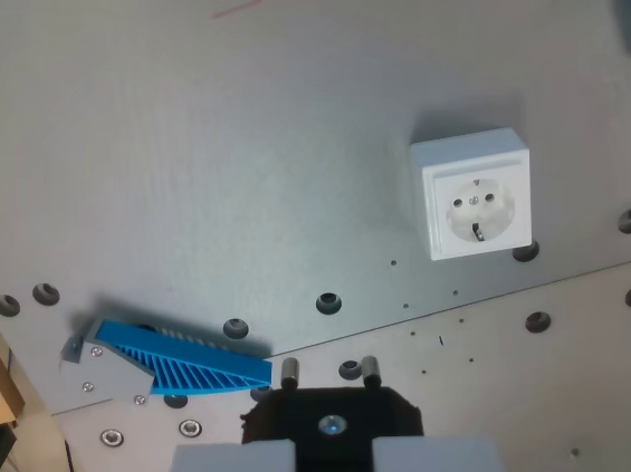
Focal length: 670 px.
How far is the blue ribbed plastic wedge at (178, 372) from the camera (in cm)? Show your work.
Physical span ~ 3.8 cm
Edges: (173, 394), (188, 340)
Apparent span = sqrt((188 - 173)**2 + (394 - 340)**2) = 56 px
Depth = focal length * physical span / apparent span = 670 * 3.8 / 56 = 45.5 cm
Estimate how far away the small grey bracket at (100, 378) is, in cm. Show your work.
Physical span ~ 5.2 cm
Edges: (68, 344), (121, 400)
Apparent span = sqrt((121 - 68)**2 + (400 - 344)**2) = 77 px
Depth = focal length * physical span / apparent span = 670 * 5.2 / 77 = 45.2 cm
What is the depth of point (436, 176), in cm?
39.1
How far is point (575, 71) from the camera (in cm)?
41.0
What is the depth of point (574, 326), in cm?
49.1
